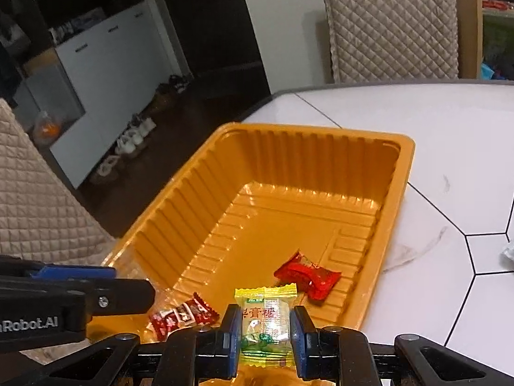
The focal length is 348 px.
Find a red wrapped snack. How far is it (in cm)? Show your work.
Position in the image: (307, 276)
Endpoints: (283, 262), (331, 291)
Size in the image = sqrt((331 - 283)**2 + (291 - 262)**2) = 56 px
Actual size ~ 4.6 cm
Distance from the camera = focal length * actual size / size in the image = 348 * 4.6 / 56 = 28.6 cm
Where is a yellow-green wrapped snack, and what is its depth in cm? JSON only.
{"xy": [264, 323], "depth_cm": 14.2}
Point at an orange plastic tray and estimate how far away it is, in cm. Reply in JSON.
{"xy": [313, 132], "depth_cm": 33.8}
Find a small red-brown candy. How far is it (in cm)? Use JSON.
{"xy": [183, 314], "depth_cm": 28.0}
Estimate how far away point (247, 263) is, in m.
0.327
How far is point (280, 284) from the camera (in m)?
0.300
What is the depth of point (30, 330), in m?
0.095
